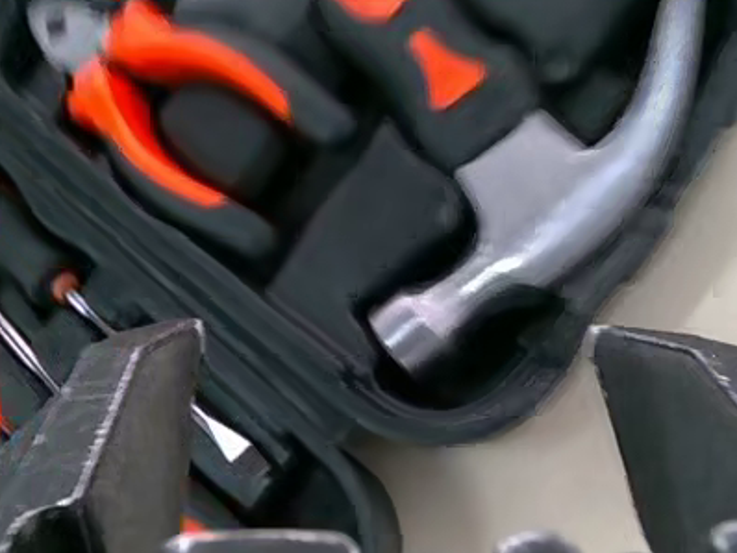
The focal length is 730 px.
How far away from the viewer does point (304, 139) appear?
0.630 feet

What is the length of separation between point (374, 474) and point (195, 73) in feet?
0.395

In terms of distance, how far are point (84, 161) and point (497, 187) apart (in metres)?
0.123

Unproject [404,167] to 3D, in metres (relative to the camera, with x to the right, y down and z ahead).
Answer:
(0.009, -0.027, 0.184)

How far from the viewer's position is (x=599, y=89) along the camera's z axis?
174 mm

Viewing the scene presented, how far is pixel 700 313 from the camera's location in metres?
0.168

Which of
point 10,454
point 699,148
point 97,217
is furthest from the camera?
point 97,217

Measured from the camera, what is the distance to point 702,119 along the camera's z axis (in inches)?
6.24

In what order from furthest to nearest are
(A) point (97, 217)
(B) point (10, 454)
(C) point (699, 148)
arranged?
(A) point (97, 217), (C) point (699, 148), (B) point (10, 454)

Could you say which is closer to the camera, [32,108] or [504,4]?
[504,4]

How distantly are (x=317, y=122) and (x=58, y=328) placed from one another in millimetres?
97

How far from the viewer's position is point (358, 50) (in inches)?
7.50

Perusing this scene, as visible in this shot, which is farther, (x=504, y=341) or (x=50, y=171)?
(x=50, y=171)

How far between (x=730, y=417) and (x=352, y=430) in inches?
4.15

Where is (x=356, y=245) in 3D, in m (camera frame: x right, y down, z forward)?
(-0.003, -0.008, 0.182)

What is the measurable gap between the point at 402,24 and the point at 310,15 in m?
0.031

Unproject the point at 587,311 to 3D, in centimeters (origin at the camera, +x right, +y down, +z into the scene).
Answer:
(4.7, 0.8, 16.0)

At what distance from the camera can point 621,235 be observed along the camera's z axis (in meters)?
0.158

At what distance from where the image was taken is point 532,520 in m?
0.168

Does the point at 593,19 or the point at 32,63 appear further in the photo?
the point at 32,63

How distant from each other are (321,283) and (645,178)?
0.077 meters

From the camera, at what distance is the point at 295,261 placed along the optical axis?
0.185 meters

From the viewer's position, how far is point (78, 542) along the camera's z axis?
0.059 meters
